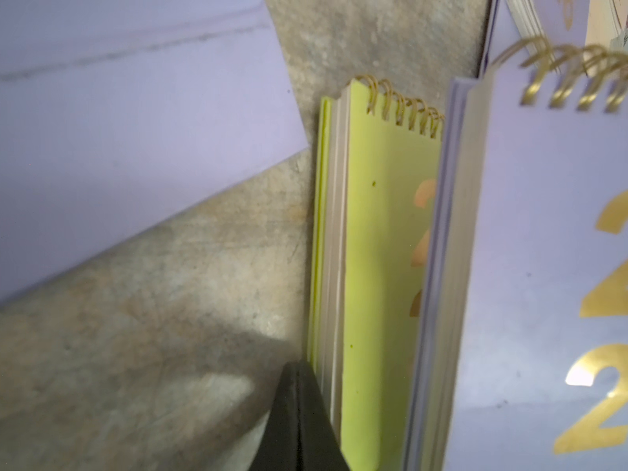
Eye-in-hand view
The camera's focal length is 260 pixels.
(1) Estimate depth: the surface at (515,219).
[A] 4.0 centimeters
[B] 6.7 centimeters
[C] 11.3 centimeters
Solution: B
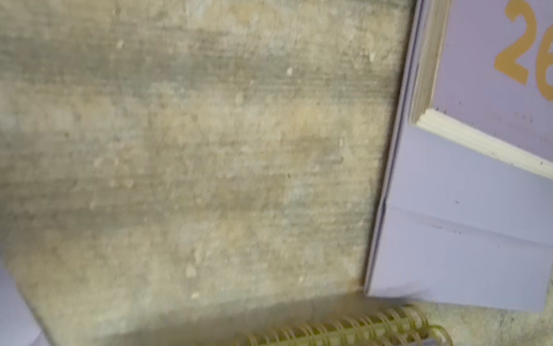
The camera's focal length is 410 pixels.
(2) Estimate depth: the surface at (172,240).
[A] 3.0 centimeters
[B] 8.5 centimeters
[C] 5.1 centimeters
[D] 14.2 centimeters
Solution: D
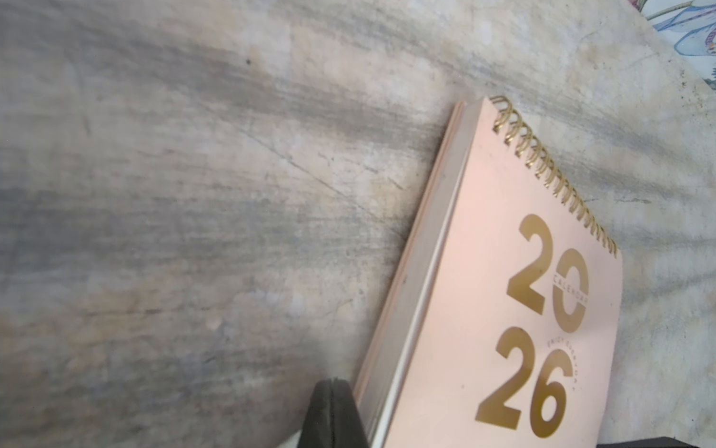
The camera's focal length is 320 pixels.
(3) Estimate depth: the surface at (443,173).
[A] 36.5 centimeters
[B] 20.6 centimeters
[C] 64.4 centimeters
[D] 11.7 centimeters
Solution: D
